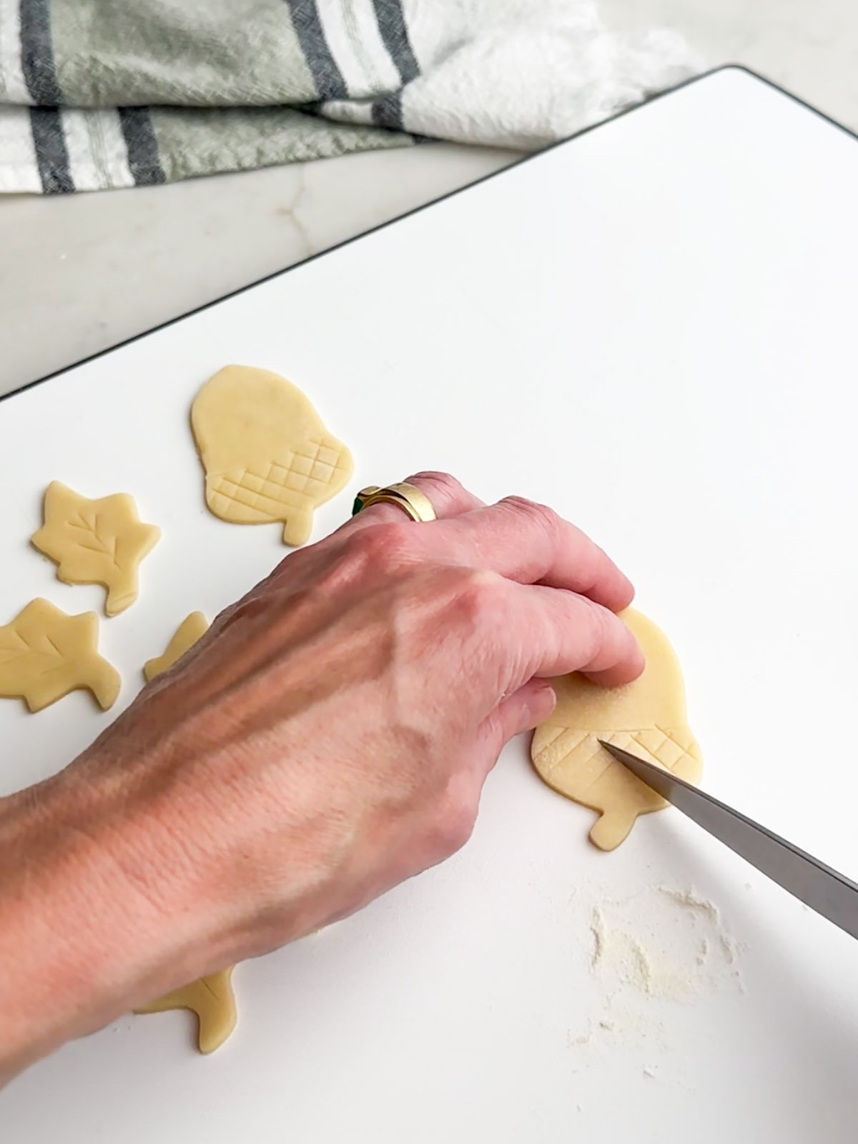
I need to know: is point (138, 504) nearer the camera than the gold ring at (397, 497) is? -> nope
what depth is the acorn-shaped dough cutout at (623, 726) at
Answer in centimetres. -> 47.3 centimetres
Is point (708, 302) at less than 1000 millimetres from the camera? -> yep
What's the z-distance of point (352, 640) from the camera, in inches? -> 16.2 inches
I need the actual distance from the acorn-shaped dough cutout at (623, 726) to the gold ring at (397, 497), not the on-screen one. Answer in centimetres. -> 9.6 centimetres
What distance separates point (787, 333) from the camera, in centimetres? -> 57.1 centimetres
